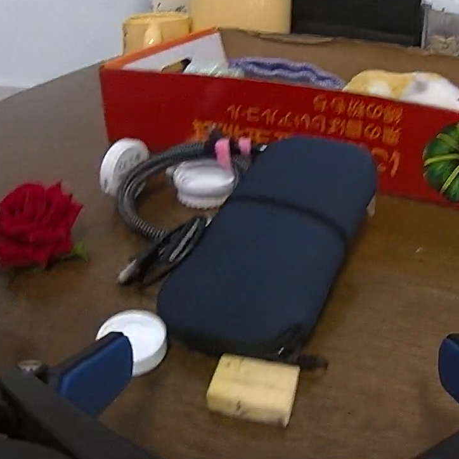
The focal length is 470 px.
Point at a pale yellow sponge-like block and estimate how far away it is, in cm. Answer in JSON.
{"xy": [252, 388], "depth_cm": 16.9}
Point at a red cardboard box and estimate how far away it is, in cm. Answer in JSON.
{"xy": [286, 115], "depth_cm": 32.0}
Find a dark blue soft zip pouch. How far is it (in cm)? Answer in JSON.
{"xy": [271, 257], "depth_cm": 20.3}
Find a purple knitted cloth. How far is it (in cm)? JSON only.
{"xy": [287, 70], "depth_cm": 39.0}
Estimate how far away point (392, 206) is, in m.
0.315
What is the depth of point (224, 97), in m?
0.327
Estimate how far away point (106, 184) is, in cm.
28.7
